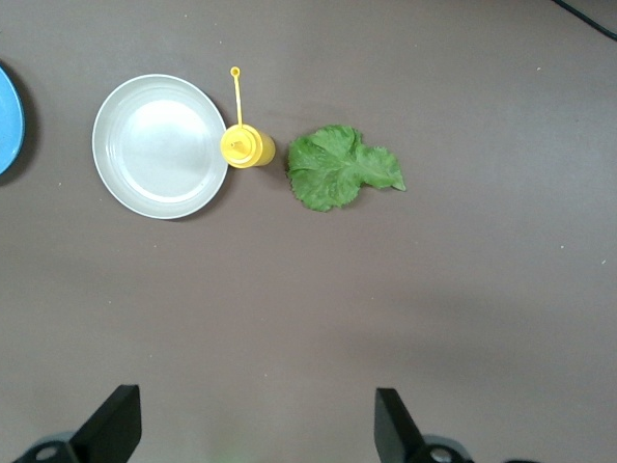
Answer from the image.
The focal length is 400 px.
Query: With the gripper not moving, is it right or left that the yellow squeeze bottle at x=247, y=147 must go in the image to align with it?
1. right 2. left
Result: 1
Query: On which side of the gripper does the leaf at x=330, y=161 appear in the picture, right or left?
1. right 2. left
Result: 1
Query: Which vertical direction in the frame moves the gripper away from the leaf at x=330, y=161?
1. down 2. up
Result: 1
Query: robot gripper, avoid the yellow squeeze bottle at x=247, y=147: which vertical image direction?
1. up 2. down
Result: 2
